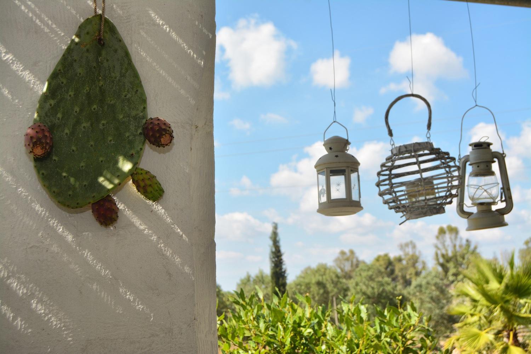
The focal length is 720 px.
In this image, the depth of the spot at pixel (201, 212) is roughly 1.29 m.
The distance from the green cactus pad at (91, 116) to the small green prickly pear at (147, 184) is 0.16 m.
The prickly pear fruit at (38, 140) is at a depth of 1.24 m.
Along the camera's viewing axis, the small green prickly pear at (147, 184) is 1.26 m out.
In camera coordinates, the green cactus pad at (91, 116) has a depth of 1.29 m.
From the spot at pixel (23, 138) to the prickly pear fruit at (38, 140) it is 0.06 m.
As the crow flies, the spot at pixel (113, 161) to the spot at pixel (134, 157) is 0.04 m.
